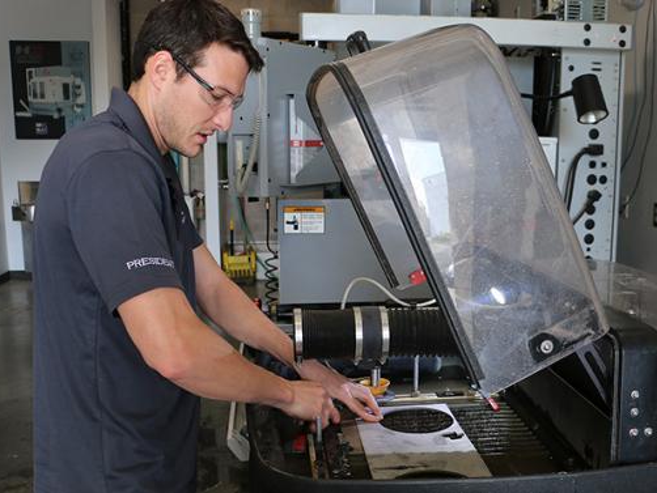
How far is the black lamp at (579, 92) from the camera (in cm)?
196.9
